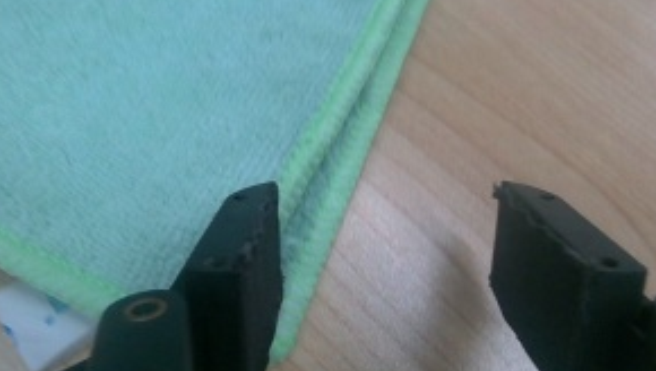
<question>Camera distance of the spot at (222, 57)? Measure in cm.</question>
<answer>11.8</answer>
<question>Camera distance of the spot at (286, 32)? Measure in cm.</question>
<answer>13.6</answer>
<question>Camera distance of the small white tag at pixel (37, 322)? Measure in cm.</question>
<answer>11.1</answer>
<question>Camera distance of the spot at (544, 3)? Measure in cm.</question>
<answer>14.8</answer>
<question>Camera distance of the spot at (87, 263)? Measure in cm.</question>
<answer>9.8</answer>
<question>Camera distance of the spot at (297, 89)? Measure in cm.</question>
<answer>11.9</answer>
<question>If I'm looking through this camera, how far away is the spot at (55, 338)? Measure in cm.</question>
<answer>10.7</answer>
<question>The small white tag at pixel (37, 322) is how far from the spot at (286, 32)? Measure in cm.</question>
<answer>9.3</answer>
